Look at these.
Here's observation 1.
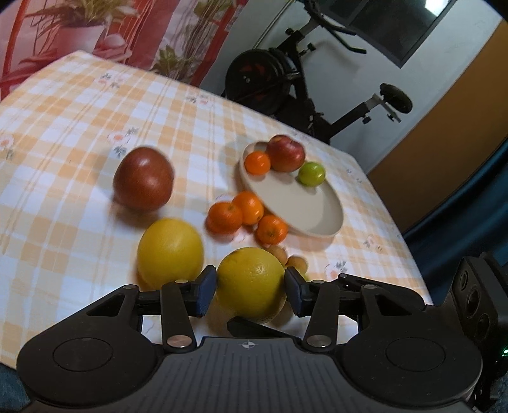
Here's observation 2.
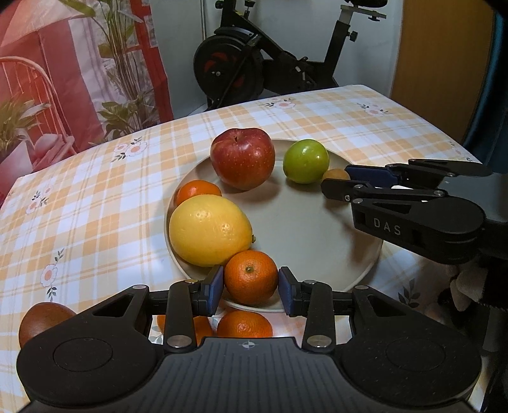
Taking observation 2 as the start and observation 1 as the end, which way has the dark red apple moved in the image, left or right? Left.
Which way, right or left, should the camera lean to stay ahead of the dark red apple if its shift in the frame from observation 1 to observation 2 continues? Right.
